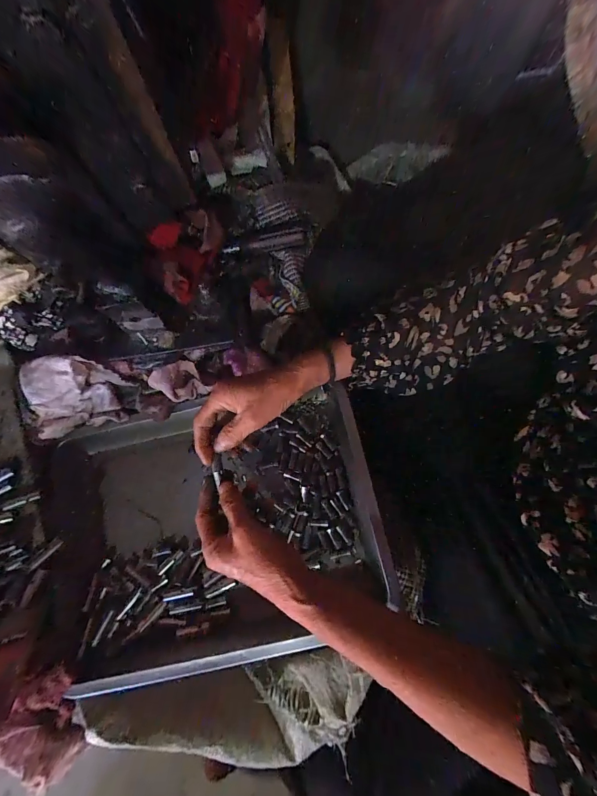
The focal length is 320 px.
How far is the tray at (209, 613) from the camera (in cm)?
38.1
